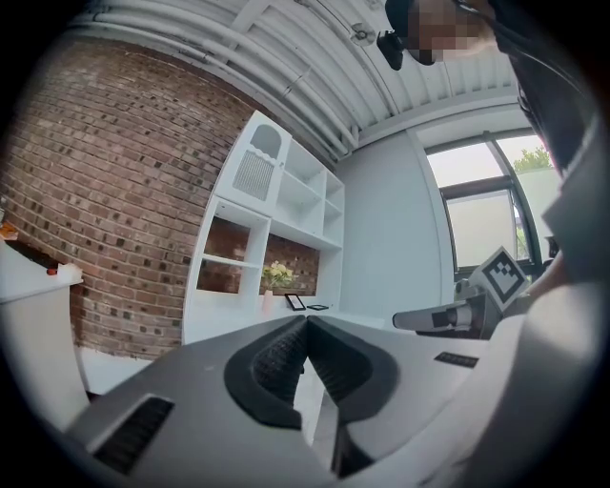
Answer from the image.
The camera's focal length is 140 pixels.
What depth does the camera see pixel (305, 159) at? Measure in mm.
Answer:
~1036mm
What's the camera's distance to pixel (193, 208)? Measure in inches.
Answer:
~27.2in
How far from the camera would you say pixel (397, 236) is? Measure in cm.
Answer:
~111.3cm
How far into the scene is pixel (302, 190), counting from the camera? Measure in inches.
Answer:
~37.9in
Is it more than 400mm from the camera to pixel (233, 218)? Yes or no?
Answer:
Yes
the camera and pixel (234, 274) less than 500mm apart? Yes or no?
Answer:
No
